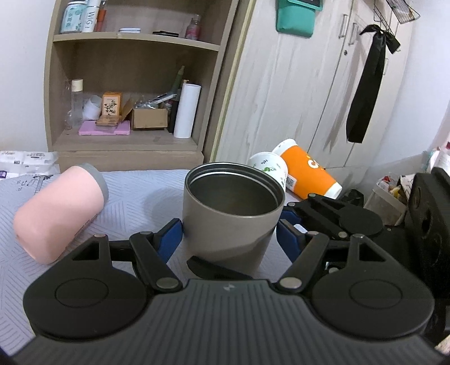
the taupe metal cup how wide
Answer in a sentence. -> To fit around the taupe metal cup, the fingers should spread 0.060 m.
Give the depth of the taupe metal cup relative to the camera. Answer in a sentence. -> The depth of the taupe metal cup is 0.168 m.
